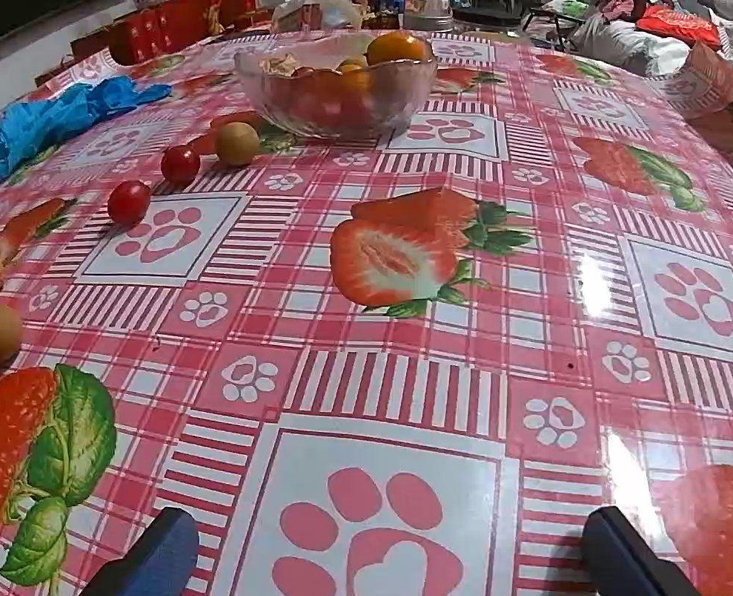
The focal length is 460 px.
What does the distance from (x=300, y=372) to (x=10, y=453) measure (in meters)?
0.12

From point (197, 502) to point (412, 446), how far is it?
0.207 feet

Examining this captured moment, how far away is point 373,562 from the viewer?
0.320 feet

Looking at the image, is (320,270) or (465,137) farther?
(465,137)

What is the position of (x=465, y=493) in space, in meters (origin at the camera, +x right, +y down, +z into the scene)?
(0.026, 0.051, 0.110)

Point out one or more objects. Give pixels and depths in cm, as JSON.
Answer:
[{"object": "kiwi", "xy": [238, 142], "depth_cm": 23.8}, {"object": "blue cloth", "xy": [58, 114], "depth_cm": 34.1}]

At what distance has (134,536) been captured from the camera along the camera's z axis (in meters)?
0.10

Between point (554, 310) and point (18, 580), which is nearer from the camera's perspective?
point (18, 580)

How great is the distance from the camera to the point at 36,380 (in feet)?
0.48

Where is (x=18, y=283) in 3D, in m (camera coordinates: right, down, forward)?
(-0.189, -0.018, 0.195)

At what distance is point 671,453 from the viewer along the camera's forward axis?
113mm

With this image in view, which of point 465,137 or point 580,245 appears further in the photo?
point 465,137

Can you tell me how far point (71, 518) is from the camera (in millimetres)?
106

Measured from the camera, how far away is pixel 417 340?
0.15 m

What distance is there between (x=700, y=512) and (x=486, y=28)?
0.74 m

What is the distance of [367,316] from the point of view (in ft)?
0.52

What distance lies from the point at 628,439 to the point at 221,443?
124 millimetres

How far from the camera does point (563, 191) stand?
221 mm
